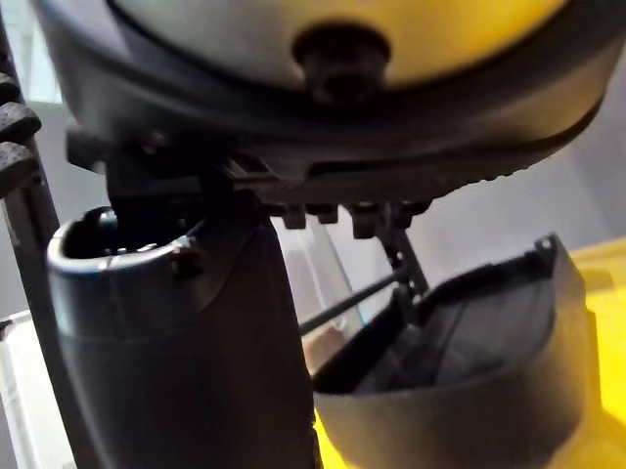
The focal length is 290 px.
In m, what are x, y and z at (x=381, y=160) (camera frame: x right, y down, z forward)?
(0.014, -0.017, 0.066)

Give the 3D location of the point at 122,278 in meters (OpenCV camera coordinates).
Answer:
(-0.035, 0.007, 0.053)

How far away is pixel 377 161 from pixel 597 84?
0.04m

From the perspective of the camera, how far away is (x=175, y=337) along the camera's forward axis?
5.2 centimetres

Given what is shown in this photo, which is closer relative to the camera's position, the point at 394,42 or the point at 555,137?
the point at 394,42

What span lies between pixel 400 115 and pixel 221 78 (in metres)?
0.03

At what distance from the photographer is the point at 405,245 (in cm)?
65.3

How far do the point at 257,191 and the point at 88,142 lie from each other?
40 millimetres

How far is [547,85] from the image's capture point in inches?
1.96

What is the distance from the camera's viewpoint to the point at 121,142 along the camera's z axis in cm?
6.6

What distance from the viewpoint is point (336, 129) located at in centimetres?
5.8

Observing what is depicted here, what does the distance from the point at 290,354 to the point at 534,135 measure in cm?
7.3

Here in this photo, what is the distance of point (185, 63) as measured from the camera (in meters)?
0.05

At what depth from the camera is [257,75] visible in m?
0.05

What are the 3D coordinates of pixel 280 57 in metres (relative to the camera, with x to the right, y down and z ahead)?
(-0.007, -0.031, 0.051)

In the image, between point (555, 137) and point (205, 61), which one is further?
point (555, 137)

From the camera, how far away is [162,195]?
0.219ft

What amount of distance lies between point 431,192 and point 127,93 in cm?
7.0

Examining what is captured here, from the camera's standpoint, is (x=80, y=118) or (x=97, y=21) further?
(x=80, y=118)

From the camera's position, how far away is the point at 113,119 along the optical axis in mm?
61
